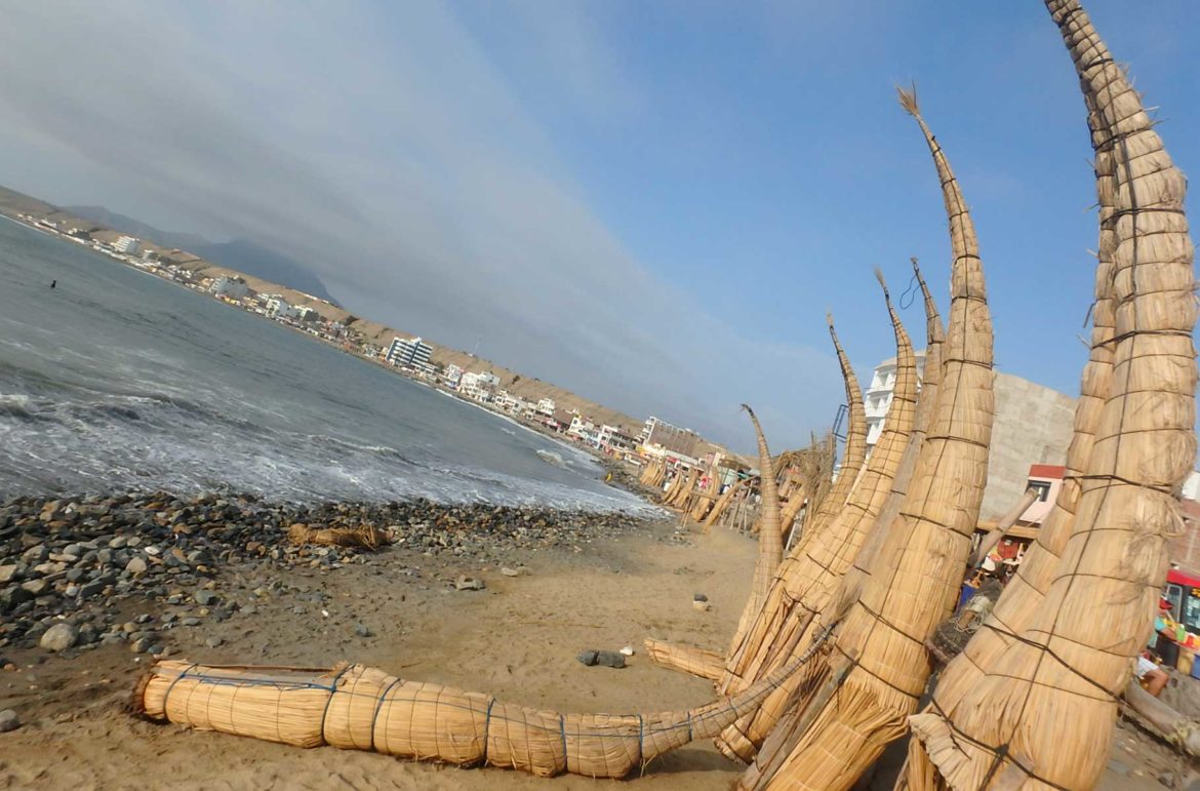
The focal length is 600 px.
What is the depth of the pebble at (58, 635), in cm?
540.6
